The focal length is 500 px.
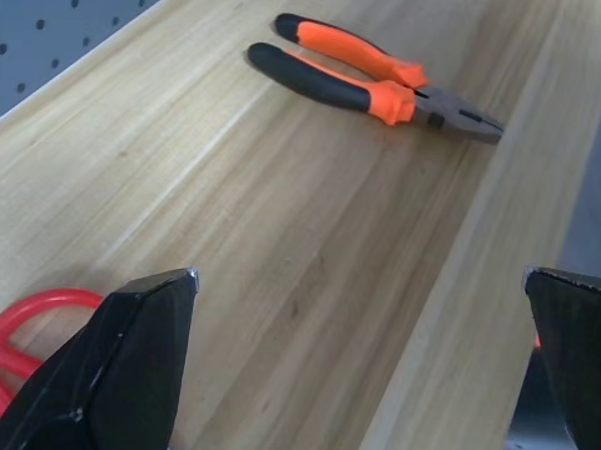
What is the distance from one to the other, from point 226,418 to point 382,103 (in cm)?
18.4

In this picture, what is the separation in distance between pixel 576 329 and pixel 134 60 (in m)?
0.28

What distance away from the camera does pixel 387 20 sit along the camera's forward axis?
0.34 metres

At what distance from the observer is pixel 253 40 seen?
1.032ft

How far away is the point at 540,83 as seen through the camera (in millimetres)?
328

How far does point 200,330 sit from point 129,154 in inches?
4.04

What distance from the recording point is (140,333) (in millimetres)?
75

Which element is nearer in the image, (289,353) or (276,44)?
(289,353)

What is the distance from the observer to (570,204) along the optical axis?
0.27 meters

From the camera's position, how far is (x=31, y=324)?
20.4cm

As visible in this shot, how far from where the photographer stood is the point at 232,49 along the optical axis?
308 millimetres

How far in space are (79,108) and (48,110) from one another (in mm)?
15

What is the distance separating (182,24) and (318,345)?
8.71 inches

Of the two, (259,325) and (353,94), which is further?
(353,94)

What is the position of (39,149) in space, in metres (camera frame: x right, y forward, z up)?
(-0.130, 0.252, 0.038)

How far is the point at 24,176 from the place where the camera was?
0.794 ft

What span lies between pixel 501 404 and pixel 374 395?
5.7 centimetres

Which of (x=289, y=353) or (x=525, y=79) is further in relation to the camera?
(x=525, y=79)

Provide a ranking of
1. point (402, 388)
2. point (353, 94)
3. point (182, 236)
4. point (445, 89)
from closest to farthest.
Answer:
point (402, 388) → point (182, 236) → point (353, 94) → point (445, 89)

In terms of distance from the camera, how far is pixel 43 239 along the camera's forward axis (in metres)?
0.23

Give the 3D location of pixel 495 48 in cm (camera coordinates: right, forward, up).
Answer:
(13.7, 34.4, 12.5)

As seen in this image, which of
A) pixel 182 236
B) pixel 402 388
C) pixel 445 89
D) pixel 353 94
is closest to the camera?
pixel 402 388

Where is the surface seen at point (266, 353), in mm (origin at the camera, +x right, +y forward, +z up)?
(-15, 209, -55)
